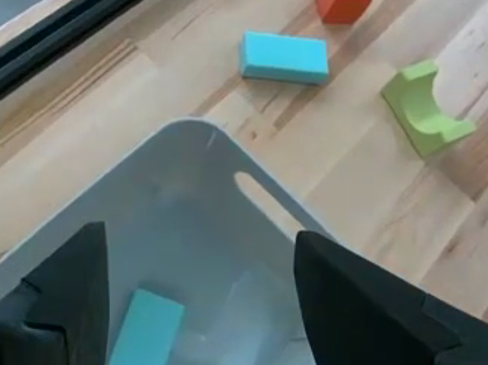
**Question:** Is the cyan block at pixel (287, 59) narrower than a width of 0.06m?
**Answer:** Yes

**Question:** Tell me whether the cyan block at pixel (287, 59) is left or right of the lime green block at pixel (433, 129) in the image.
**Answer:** left

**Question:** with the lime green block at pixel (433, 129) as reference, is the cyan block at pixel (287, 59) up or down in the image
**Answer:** up

